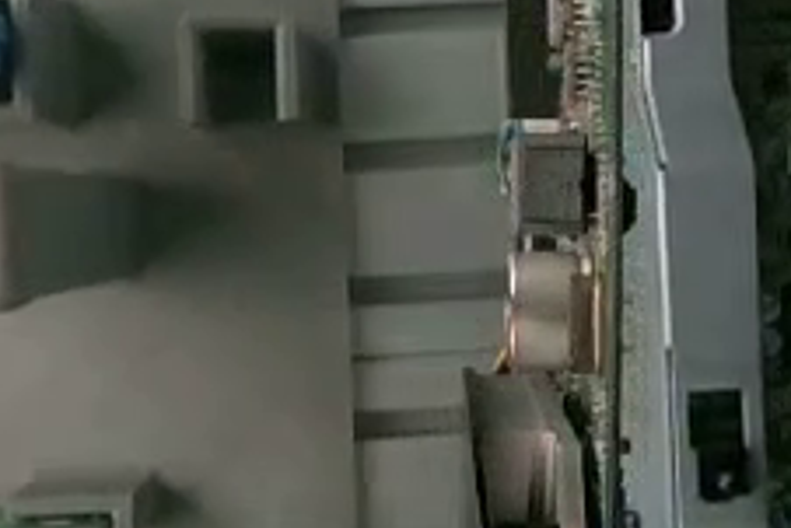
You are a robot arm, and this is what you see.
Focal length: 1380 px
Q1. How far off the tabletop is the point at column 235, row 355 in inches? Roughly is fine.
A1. 0

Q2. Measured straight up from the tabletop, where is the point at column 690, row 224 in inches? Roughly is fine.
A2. 7

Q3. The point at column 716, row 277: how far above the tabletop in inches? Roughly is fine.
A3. 7

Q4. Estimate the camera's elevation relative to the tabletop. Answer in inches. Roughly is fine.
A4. 16

